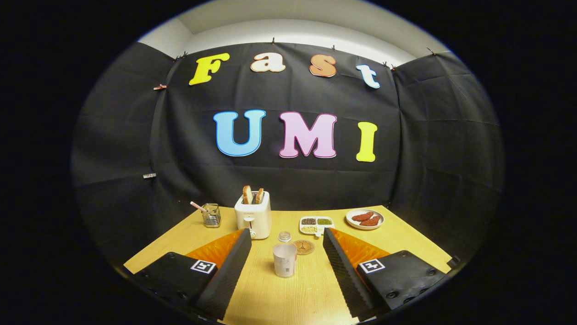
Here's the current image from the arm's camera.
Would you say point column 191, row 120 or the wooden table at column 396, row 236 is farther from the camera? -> point column 191, row 120
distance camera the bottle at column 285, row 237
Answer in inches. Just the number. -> 10.7
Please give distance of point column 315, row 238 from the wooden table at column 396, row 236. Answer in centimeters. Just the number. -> 35.5
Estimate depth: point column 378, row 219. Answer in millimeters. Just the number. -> 575
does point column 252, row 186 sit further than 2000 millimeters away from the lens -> No
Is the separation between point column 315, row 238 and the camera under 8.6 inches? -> No
